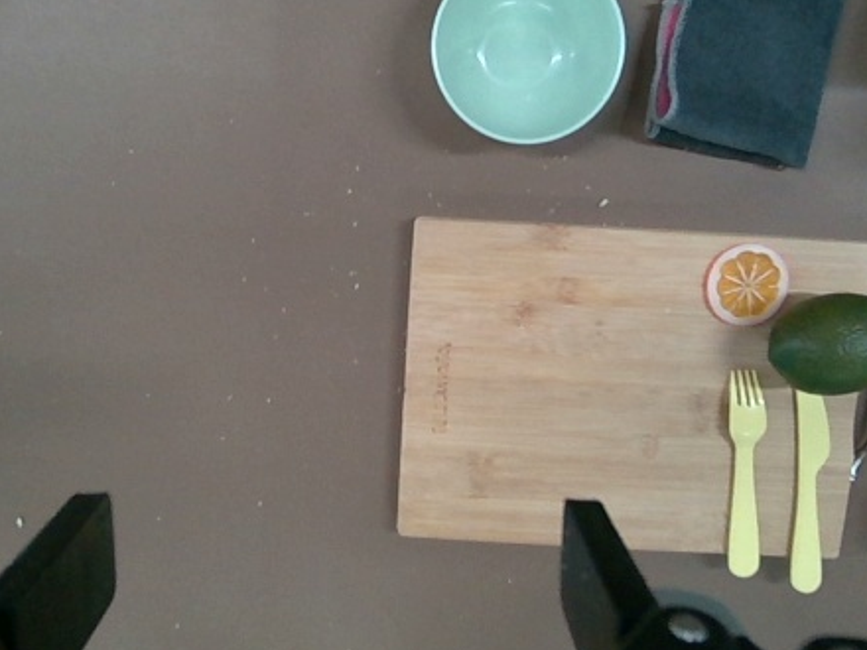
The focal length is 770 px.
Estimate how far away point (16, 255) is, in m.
0.55
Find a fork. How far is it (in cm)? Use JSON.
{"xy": [747, 412], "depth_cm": 53.0}
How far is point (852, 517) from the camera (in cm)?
56.7
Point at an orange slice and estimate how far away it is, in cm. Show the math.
Pixel: (747, 280)
Edges: (706, 285), (789, 285)
Apparent span = 789 - 706 = 83 px
Actual span ~ 5.7 cm
Depth = focal length * actual span / apparent span = 770 * 5.7 / 83 = 52.9 cm
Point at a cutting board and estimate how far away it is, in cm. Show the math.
Pixel: (572, 359)
Edges: (632, 546), (649, 232)
Apparent span = sqrt((649 - 632)**2 + (546 - 232)**2) = 314 px
Actual span ~ 23.4 cm
Depth = focal length * actual span / apparent span = 770 * 23.4 / 314 = 57.4 cm
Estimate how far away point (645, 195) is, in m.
0.53
